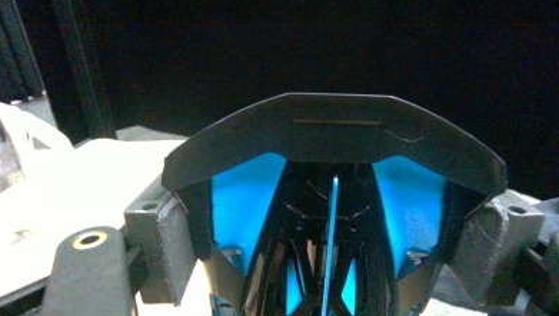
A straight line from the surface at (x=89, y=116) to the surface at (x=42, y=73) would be 9.9 inches long.
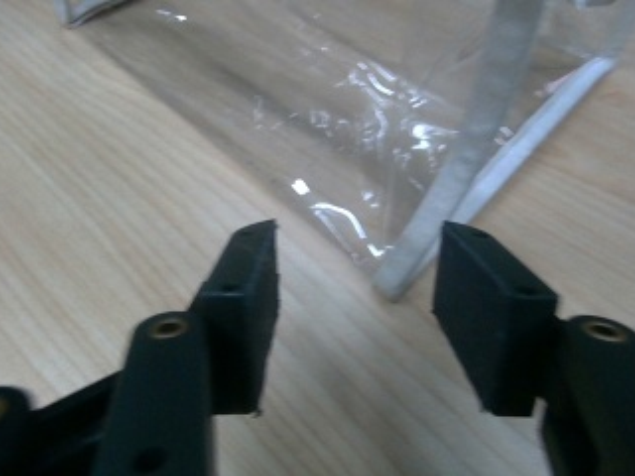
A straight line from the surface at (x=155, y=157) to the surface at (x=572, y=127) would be 7.8 inches long.
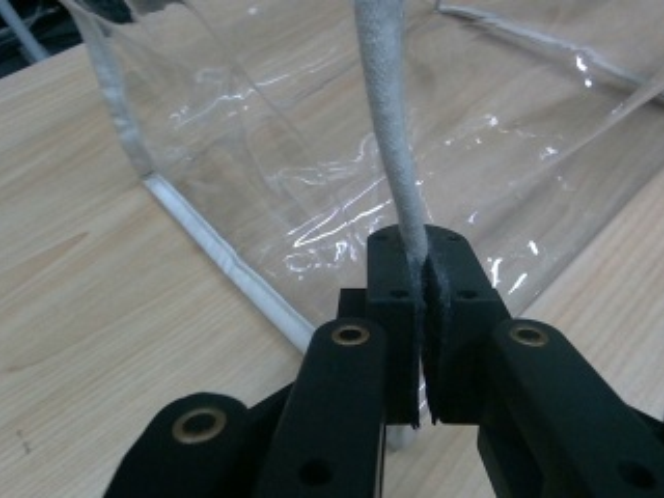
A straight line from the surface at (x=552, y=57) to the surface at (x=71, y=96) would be 13.1 inches long.
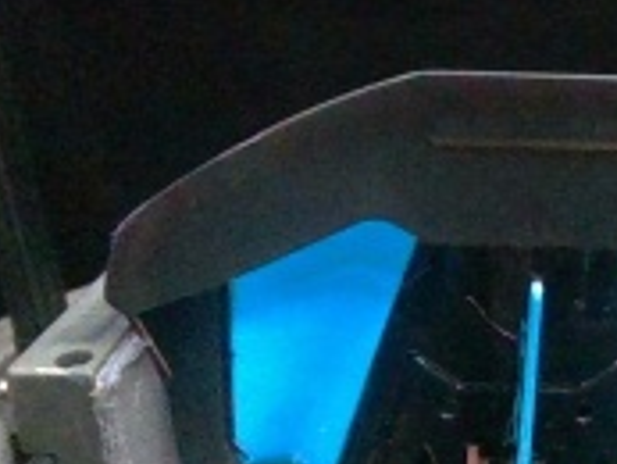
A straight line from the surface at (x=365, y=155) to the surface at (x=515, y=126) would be 0.5 inches long.
